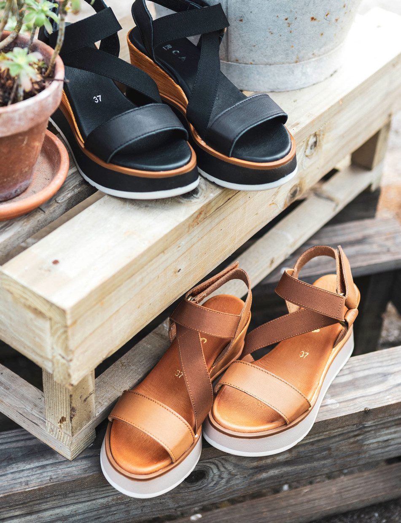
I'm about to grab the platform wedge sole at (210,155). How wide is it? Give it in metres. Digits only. 0.092
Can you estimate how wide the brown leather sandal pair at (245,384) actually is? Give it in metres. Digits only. 0.179
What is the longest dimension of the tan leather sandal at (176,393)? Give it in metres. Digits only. 0.255
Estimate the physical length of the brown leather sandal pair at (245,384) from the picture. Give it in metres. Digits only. 0.317
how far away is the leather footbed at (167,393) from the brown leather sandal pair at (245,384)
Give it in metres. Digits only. 0.085
